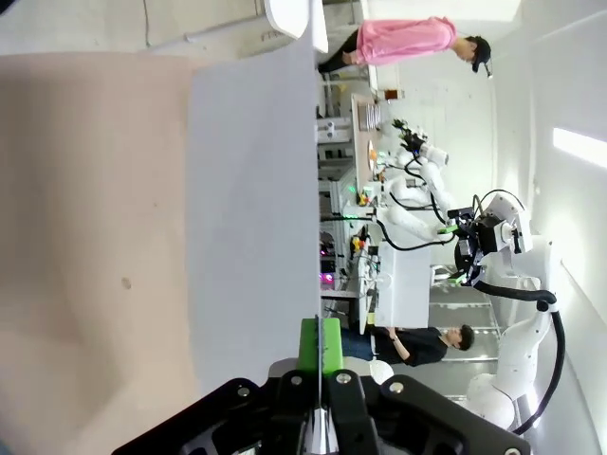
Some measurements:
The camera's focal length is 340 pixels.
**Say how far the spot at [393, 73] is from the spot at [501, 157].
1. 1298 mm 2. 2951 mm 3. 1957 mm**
3

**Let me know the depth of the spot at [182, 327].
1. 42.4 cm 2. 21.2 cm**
1

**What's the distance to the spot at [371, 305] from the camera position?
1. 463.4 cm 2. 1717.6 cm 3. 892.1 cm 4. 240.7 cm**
4

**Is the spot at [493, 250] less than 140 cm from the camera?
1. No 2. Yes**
2

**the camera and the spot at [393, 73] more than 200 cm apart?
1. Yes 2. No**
1

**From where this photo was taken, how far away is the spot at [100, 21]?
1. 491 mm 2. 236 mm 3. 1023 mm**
3

